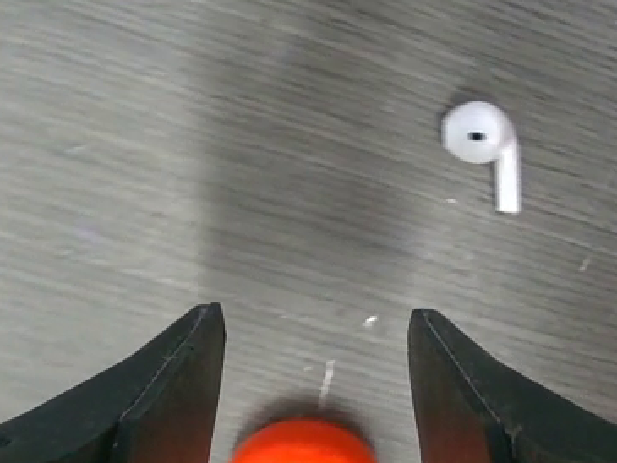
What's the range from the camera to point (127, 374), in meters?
0.103 m.
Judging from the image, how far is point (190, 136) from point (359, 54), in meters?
0.049 m.
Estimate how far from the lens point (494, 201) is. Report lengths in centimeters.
18.1 cm.
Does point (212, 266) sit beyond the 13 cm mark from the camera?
Yep.
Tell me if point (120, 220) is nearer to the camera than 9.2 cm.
Nope.
